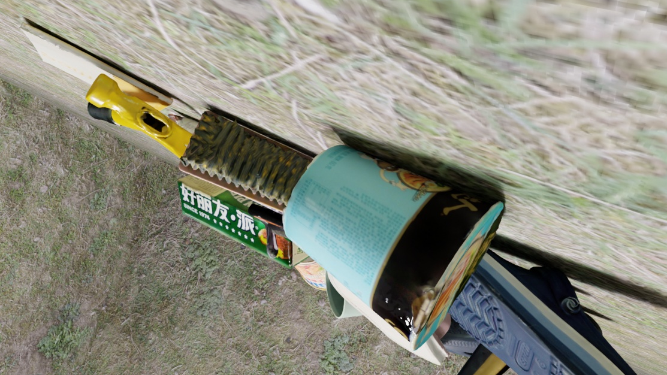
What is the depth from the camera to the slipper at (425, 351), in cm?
61.8
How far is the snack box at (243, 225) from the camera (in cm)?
80.3
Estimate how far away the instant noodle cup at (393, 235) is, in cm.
37.3
